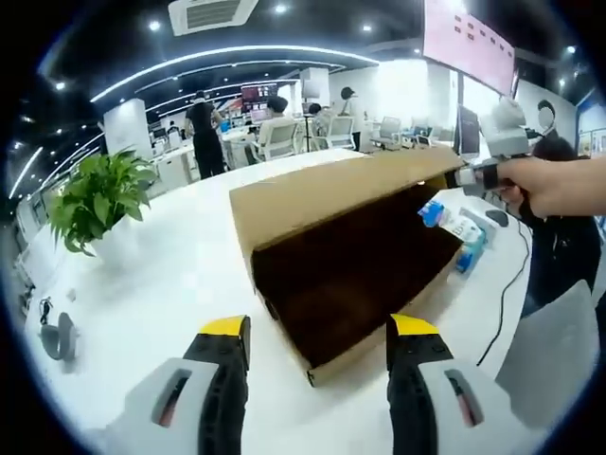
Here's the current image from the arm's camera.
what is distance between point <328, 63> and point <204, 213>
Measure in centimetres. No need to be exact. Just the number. 636
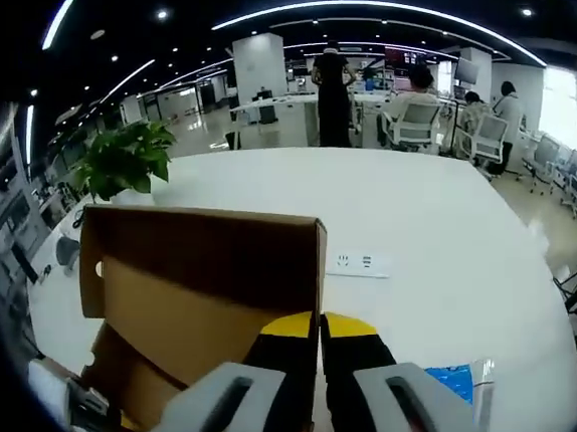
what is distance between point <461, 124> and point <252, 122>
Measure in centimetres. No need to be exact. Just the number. 402
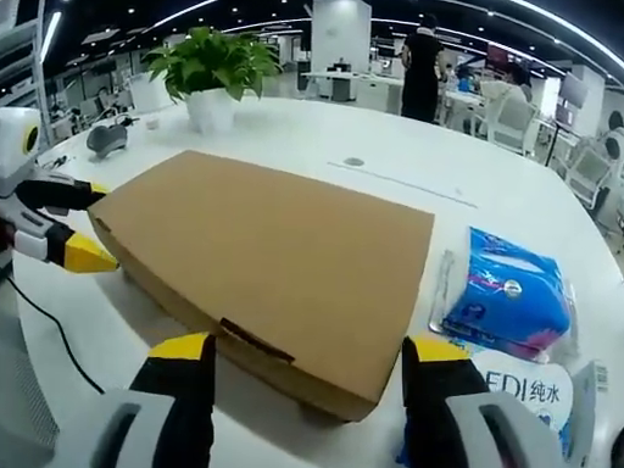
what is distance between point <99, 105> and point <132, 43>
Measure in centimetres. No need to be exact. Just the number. 569
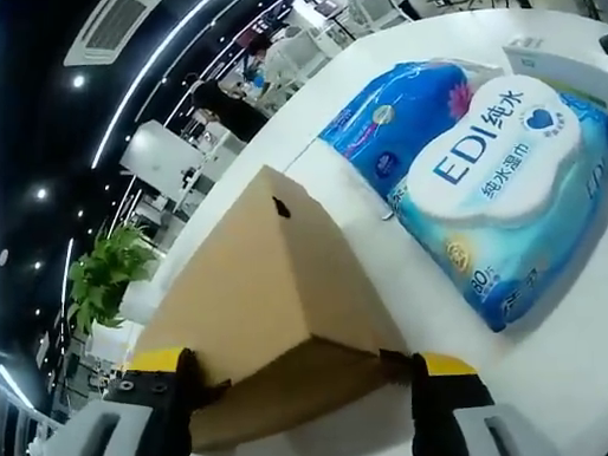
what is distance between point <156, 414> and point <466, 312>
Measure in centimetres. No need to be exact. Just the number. 15
